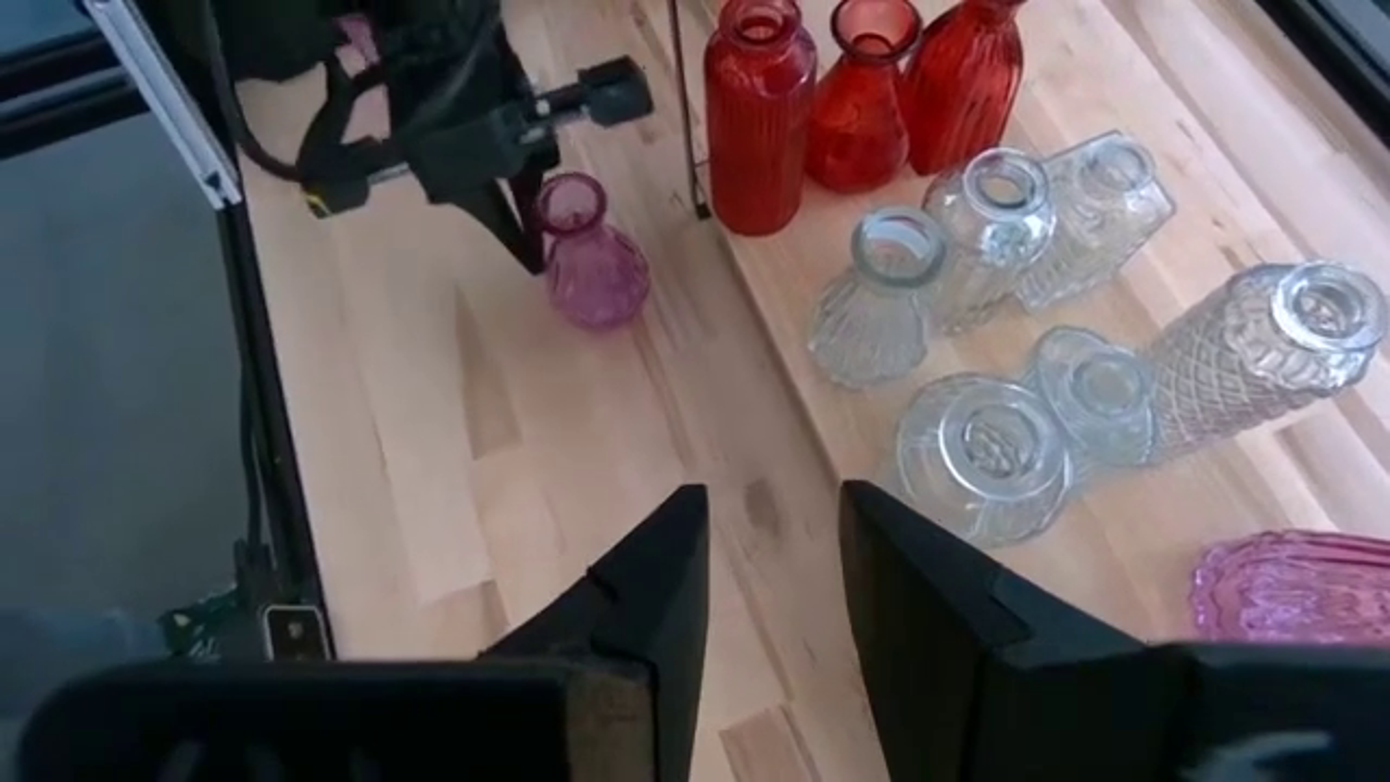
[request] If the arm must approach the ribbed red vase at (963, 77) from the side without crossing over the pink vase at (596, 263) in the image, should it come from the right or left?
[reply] right
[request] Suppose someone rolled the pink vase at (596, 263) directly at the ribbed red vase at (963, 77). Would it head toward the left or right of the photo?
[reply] right
